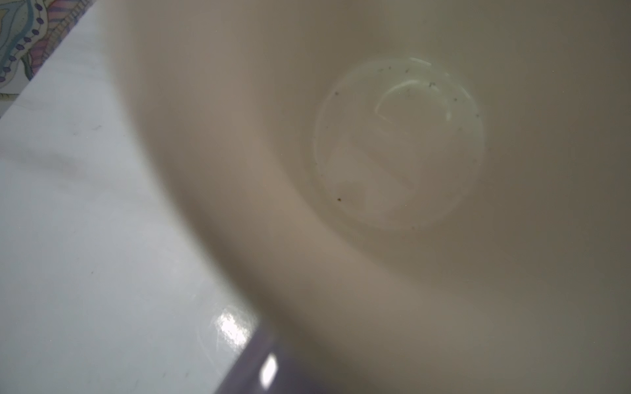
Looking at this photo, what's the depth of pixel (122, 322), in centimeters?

11.0

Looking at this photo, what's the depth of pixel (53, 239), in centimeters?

11.8

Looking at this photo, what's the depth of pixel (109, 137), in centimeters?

12.0

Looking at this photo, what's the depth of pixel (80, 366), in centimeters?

11.0

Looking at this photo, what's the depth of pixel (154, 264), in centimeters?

11.1

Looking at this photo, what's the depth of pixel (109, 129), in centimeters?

12.1

